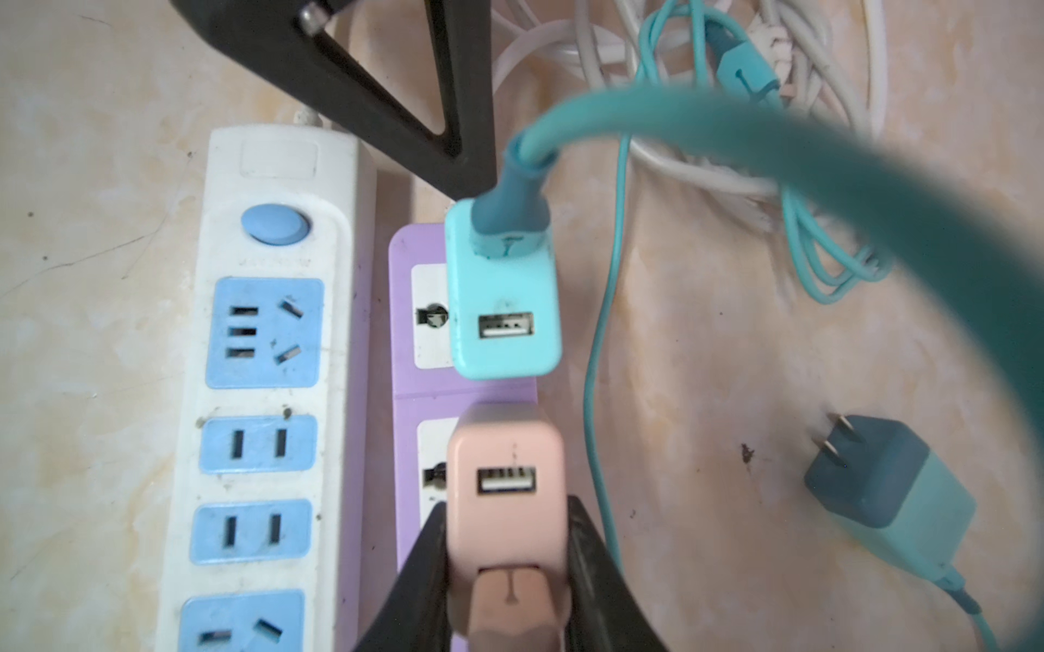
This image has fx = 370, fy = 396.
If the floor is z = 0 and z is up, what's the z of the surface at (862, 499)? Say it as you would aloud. two centimetres
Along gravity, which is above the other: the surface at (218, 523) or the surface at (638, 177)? the surface at (218, 523)
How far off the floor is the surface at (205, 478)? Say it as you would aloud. three centimetres
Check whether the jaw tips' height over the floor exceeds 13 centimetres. no
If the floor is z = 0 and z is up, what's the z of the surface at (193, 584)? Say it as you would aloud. three centimetres
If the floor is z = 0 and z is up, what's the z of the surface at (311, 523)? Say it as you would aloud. three centimetres
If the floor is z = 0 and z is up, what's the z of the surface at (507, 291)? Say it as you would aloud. eight centimetres
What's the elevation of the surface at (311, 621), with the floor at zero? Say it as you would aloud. three centimetres
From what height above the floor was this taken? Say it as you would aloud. sixteen centimetres
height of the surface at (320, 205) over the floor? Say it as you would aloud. three centimetres
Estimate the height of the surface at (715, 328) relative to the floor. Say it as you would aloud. zero centimetres
